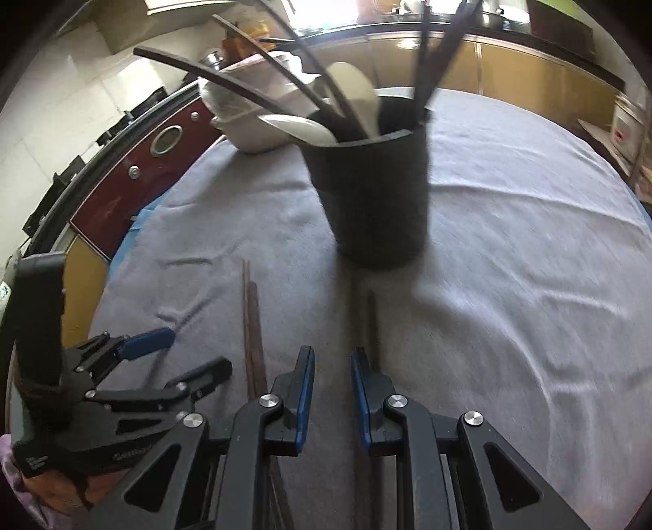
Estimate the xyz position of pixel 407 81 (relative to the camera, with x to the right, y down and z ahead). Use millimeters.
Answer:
(295, -789, 686)

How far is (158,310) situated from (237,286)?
108 mm

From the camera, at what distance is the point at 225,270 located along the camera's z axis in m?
0.219

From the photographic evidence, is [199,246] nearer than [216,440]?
No

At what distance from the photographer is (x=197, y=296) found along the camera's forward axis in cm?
21.2

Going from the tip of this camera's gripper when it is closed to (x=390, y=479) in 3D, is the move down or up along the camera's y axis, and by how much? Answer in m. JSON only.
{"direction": "down", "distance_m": 0.068}

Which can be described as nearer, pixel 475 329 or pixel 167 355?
pixel 475 329

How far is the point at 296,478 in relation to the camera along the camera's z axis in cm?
11.6

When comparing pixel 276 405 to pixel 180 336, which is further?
pixel 180 336

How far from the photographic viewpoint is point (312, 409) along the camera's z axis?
13.8cm

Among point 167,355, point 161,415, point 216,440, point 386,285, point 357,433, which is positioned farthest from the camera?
point 167,355

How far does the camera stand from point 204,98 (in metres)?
0.272

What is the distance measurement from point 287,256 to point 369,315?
0.290 ft

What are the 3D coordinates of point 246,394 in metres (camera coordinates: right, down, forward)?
(-0.057, 0.072, 0.152)

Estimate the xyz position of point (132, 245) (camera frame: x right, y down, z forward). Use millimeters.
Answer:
(-333, -70, 320)

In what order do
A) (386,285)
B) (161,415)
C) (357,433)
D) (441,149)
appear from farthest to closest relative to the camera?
(441,149), (386,285), (357,433), (161,415)

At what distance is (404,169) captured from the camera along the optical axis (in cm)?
10.7

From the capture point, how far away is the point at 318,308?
0.172 m

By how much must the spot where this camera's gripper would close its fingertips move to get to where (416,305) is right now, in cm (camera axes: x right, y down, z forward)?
(5.4, -2.5, 2.5)

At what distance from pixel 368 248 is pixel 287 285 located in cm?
7.0

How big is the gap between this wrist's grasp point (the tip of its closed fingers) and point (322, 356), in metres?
0.026

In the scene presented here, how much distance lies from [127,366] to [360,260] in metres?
0.265

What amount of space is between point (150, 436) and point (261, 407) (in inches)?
2.64

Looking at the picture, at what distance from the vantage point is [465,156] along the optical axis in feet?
0.724

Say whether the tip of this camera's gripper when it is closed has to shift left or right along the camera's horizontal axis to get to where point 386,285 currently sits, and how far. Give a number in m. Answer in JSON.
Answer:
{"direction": "right", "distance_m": 0.037}

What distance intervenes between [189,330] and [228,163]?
0.979 feet

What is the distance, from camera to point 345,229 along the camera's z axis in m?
0.152
